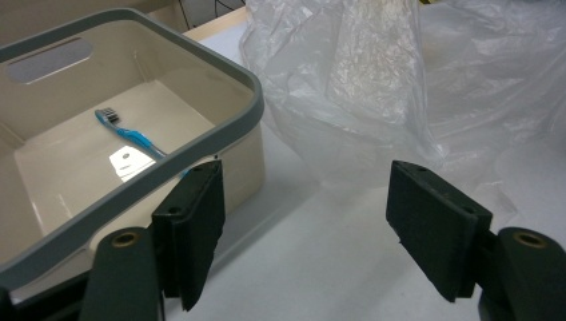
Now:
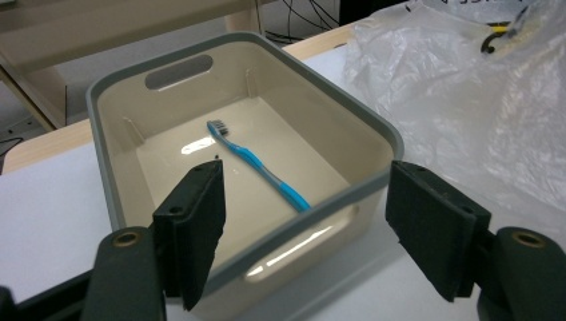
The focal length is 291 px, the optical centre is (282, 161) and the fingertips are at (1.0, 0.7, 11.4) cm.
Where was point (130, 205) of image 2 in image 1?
out of view
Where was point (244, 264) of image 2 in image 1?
[92, 226]
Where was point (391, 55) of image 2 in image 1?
[273, 16]
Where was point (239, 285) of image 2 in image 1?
[87, 252]
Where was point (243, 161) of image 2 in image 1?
[133, 144]
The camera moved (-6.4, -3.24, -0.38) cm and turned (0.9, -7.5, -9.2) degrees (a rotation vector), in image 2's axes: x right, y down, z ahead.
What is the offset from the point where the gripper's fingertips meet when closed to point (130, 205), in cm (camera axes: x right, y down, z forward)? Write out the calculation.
In image 1: out of view, so can't triangulate
Depth ≈ 21.5 cm
Right of the camera ≈ -11.4 cm
Down from the camera ≈ 3.3 cm
From the fingertips = (right, down, depth) - fingertips = (-11.4, 3.3, 21.5) - (1.0, 0.7, 11.4) = (-12.4, 2.6, 10.1) cm
Between the fingers? no
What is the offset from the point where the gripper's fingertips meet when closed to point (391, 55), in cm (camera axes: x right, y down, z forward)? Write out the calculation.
In image 1: (273, 16)
Lens distortion: small
Without the rotation = (273, 16) rotated by (-0.9, 7.5, 9.2) degrees = (334, 24)
Shift in x = 334 - 391 = -57 px
Pixels from centre = 334 - 282 = 52 px
Depth = (focal length · move right - pixels from centre · move ahead) / shift = (291 · (-6.4) - 52 · (-0.38)) / (-57) = (-1862.4 - (-19.76)) / (-57) = -1842.64 / (-57) = 32.3 cm
Right of the camera = (x - centre x) · depth / focal length = (391 - 282) · 32.3 / 291 = 12.1 cm
Down from the camera = (y - centre y) · depth / focal length = (55 - 161) · 32.3 / 291 = -11.8 cm
From the fingertips = (right, down, depth) - fingertips = (12.1, -11.8, 32.3) - (1.0, 0.7, 11.4) = (11.1, -12.5, 20.9) cm
Between the fingers? no
